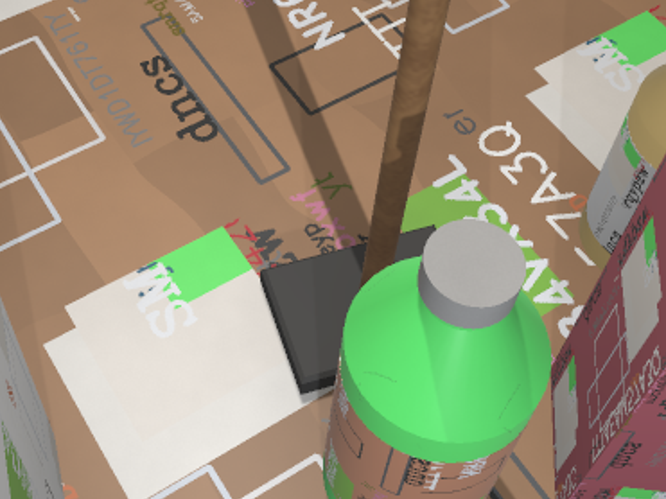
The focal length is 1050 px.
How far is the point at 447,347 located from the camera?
0.322 m

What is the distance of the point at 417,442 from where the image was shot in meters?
0.341

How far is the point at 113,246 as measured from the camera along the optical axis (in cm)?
50.5

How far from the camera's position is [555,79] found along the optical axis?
1.901 feet

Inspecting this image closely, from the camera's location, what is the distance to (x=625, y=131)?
46.0 centimetres

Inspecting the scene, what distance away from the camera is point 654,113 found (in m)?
0.437

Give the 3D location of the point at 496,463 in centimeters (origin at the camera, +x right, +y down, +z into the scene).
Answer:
(5.5, 7.3, 36.9)

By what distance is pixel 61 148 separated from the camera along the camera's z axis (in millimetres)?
534

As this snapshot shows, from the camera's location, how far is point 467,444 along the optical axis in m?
0.338

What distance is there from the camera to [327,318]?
47.5 cm

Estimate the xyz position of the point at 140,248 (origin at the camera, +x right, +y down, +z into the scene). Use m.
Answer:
(-0.093, -0.001, 0.505)
